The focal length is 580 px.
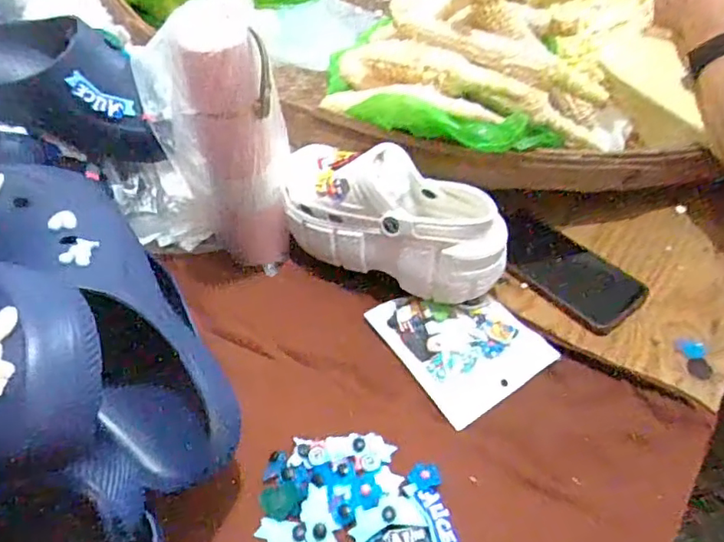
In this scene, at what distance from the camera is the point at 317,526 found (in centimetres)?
43.3

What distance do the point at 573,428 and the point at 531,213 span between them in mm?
233

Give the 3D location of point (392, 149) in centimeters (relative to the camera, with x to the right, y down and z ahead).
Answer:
(2.8, -11.3, 53.9)

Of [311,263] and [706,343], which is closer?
[706,343]

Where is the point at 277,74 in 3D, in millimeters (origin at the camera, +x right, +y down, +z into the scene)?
(-111, -257, 755)

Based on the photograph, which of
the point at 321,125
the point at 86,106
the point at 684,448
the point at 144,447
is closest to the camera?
the point at 144,447

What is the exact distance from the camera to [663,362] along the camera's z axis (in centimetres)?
51.7

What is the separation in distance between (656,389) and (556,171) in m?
0.24

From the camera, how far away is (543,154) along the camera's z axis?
60.8 cm

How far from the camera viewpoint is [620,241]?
0.61 meters

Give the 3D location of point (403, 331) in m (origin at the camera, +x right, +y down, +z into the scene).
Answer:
(0.039, 0.057, 0.543)

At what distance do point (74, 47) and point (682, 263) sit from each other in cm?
62.5

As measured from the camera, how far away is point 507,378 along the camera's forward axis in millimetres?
510

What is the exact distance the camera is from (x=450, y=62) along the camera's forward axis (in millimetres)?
569

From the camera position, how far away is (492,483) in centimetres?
45.9

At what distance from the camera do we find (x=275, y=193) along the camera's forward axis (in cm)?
57.4

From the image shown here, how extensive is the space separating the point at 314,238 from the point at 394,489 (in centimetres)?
25.5

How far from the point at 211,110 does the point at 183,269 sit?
0.18 metres

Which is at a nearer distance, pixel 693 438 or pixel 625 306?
pixel 693 438

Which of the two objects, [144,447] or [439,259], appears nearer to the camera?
[144,447]

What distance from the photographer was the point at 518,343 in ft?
1.73

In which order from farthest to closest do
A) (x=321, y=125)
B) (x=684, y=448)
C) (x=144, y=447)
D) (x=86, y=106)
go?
1. (x=321, y=125)
2. (x=86, y=106)
3. (x=684, y=448)
4. (x=144, y=447)
